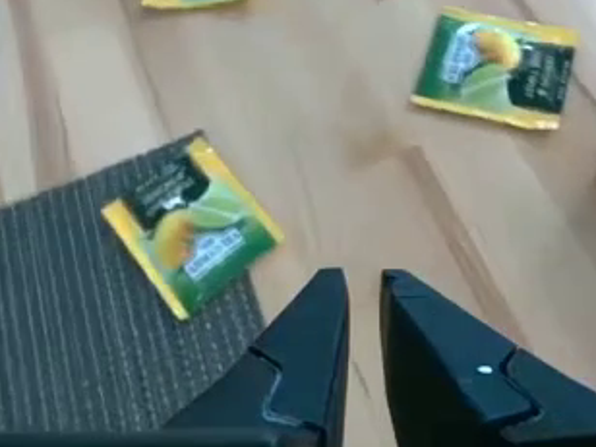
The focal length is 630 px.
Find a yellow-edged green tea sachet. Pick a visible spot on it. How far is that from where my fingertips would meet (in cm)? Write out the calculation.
Where the fingertips would meet: at (374, 300), depth: about 10.9 cm
Yellow-edged green tea sachet: at (496, 74), depth: about 33.8 cm
Ahead = object depth - fingertip depth = 33.8 - 10.9 = 22.9 cm
Right of the fingertips: about 8.8 cm
Down from the fingertips: about -8.2 cm
Total distance = sqrt(ahead^2 + right^2 + down^2) = sqrt(22.9^2 + 8.8^2 + (-8.2)^2) = 25.9 cm
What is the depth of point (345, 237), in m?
0.315
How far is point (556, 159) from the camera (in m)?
0.317
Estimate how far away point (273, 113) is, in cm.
34.9
